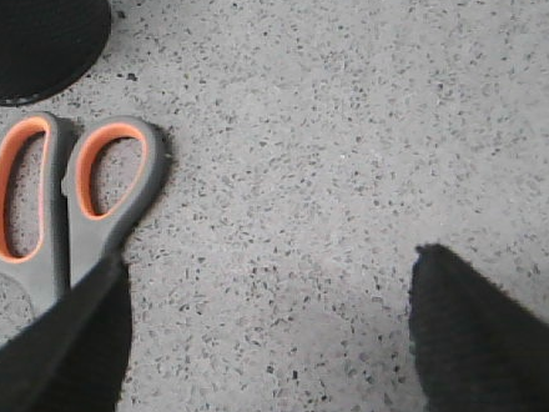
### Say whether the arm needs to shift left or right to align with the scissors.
left

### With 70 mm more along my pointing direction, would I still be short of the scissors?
yep

